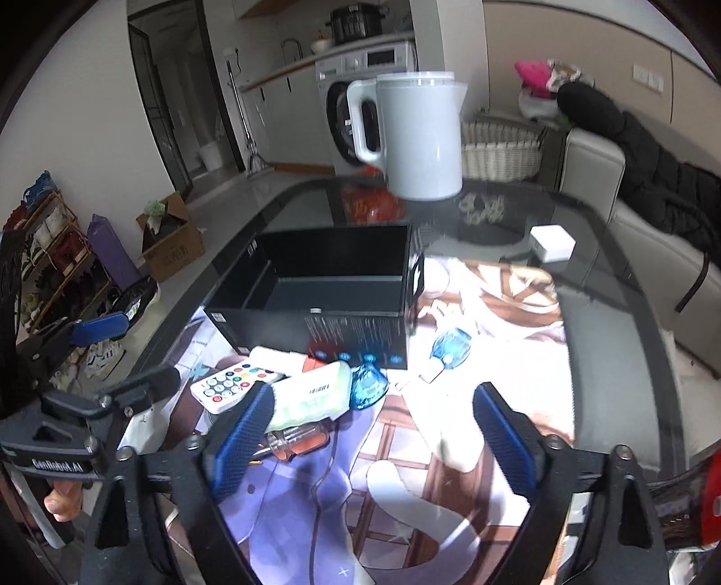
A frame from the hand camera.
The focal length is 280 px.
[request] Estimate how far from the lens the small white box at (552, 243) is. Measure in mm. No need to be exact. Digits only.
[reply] 296
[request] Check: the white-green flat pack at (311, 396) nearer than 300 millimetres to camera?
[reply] Yep
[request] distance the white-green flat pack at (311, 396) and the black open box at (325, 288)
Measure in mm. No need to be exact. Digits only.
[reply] 156
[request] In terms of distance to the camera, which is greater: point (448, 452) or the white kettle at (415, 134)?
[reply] white kettle at (415, 134)
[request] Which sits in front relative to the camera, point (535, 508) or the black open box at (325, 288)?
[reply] point (535, 508)
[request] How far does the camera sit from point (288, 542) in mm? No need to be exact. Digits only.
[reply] 143
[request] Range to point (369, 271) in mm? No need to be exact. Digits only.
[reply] 292
